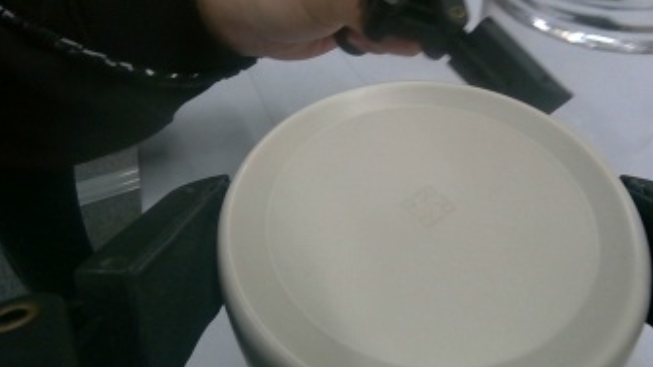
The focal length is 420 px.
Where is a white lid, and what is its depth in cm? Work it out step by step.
Pixel: (428, 237)
Opposite edges: (220, 242), (646, 242)
Size in the image = 646 - 220 = 426 px
True size ≈ 7.6 cm
Depth = focal length × true size / size in the image = 420 × 7.6 / 426 = 7.5 cm
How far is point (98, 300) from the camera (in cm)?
5.9
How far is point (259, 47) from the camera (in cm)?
23.8
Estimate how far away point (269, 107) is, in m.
0.38
